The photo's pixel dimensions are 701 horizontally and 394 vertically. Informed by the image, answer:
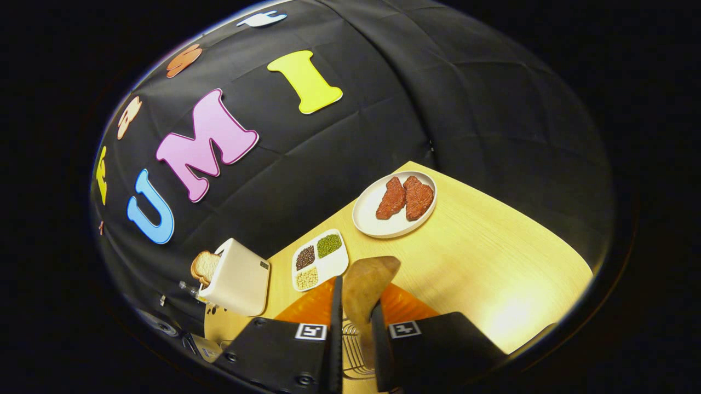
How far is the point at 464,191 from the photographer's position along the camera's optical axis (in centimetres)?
32.3

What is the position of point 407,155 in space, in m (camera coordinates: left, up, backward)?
(-0.245, 0.227, -0.719)

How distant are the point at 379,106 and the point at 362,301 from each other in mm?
703

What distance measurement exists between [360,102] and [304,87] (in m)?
0.214

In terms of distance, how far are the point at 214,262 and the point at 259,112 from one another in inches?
20.49

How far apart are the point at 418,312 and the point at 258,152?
587mm

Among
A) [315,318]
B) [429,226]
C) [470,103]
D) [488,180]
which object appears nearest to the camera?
[315,318]

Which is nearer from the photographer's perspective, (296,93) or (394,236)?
(394,236)

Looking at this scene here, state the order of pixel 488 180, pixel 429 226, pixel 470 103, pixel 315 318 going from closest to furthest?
pixel 315 318 → pixel 429 226 → pixel 470 103 → pixel 488 180

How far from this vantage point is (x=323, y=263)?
0.367m

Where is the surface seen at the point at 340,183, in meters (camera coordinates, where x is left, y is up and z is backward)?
(0.042, 0.074, -0.640)

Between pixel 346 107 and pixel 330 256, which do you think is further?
pixel 346 107

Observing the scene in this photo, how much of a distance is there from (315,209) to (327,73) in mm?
587

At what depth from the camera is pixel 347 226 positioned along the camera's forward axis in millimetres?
447

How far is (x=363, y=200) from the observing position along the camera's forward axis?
1.525 feet

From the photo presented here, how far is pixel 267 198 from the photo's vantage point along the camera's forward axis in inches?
21.70

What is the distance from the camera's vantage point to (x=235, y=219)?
20.69 inches

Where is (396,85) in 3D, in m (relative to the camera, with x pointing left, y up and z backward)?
(-0.189, 0.557, -0.574)

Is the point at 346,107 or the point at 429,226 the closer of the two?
the point at 429,226

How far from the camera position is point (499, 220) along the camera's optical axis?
0.225 m

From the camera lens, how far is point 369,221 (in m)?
0.403

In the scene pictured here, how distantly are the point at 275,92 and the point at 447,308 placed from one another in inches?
29.20

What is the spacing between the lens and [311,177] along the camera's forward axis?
1.932 feet
